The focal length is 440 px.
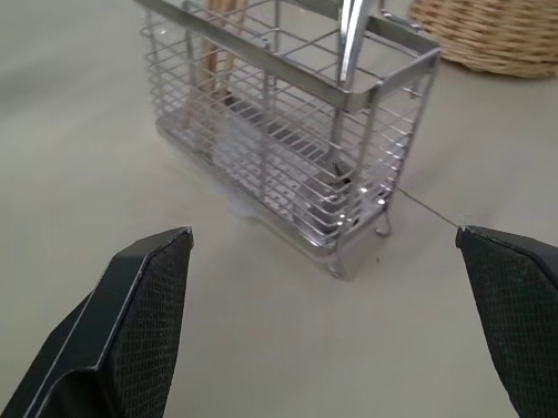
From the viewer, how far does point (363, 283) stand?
0.295 m

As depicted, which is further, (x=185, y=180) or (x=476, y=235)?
(x=185, y=180)

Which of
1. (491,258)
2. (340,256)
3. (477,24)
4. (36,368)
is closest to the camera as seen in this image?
(36,368)

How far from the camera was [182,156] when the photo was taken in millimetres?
373

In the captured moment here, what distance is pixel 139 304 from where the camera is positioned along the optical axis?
6.7 centimetres

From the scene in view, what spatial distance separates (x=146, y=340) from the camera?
2.70 inches

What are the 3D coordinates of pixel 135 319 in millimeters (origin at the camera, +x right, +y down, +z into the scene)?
(-22, 17, 65)

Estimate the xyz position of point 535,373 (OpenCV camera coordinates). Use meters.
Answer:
(0.042, 0.027, 0.073)

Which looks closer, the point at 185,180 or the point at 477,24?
the point at 185,180

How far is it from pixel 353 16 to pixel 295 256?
156 millimetres

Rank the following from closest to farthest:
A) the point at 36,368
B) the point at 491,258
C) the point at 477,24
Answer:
the point at 36,368
the point at 491,258
the point at 477,24

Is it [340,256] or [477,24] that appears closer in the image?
[340,256]

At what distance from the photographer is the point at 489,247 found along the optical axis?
89mm

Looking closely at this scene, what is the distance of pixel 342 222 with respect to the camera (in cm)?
28.4

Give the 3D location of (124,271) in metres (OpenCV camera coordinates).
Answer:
(-0.026, 0.010, 0.071)

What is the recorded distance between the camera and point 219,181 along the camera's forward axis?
1.127ft

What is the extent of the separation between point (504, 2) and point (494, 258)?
0.534 m

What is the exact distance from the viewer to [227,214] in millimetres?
329

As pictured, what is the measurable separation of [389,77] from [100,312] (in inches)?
7.57

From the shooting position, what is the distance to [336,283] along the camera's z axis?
0.293 metres

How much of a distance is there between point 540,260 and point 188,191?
0.295 m

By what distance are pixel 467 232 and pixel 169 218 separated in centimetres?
25.8
